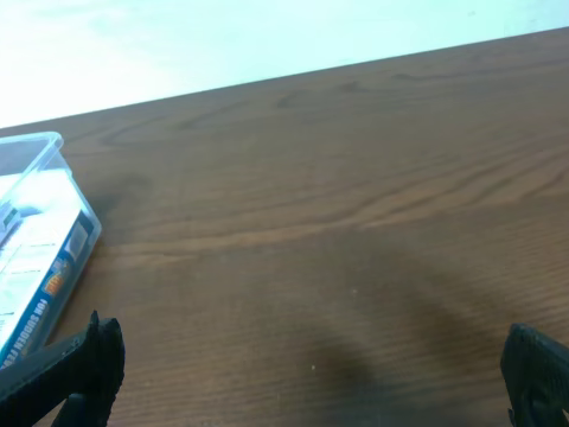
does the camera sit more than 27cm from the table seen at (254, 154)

Yes.

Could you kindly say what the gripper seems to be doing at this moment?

Hovering open over the surface, holding nothing visible

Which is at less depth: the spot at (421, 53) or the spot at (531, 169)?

The spot at (531, 169).

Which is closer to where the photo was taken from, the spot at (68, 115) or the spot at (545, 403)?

The spot at (545, 403).

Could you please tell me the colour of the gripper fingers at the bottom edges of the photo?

Black

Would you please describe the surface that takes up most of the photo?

It is a brown surface with a visible wood grain.

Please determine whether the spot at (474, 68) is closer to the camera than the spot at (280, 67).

Yes.

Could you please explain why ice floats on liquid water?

Ice floats because water expands as it freezes, which makes ice less dense than liquid water.

